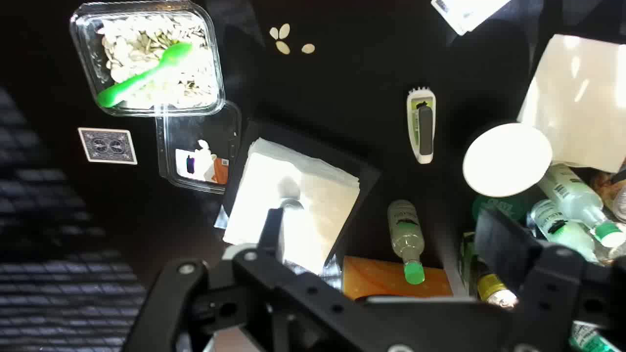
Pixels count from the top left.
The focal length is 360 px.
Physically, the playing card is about 91 millimetres in length.
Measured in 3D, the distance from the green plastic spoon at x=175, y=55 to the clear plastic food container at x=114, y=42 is 94 millimetres.
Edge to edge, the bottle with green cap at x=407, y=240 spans 48 millimetres.
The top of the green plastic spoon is 47 millimetres above the table.
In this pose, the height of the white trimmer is 67 millimetres.
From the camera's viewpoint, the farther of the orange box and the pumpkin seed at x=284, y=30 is the orange box.
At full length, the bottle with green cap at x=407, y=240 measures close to 141 millimetres.
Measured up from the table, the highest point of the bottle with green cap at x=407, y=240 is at 127 millimetres.
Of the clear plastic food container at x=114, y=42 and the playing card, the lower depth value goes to the clear plastic food container.
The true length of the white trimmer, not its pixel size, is 107 millimetres.
